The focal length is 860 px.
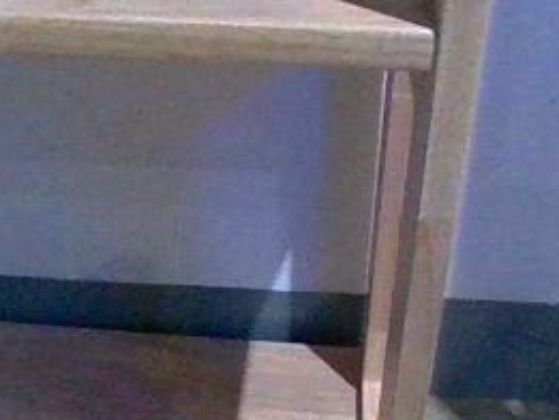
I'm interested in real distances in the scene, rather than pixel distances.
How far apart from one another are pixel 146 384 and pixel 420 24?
0.48 m

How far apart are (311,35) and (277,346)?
486 millimetres

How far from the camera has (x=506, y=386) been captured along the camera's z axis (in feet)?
2.70

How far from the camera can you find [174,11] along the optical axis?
365 mm

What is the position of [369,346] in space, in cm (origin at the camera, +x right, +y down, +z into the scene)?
(7.4, 11.3, 70.6)

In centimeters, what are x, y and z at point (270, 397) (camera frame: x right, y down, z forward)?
(-0.8, 16.1, 72.7)

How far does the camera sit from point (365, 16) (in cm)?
36.6

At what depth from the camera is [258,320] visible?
2.614 feet

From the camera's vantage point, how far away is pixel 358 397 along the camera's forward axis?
716 millimetres

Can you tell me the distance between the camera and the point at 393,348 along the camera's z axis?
17.21 inches

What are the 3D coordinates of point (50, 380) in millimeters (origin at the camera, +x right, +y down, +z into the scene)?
(-202, 150, 741)

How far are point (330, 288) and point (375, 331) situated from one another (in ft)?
0.31

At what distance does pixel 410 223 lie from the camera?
398 millimetres

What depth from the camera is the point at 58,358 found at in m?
0.77

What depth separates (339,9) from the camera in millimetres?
374
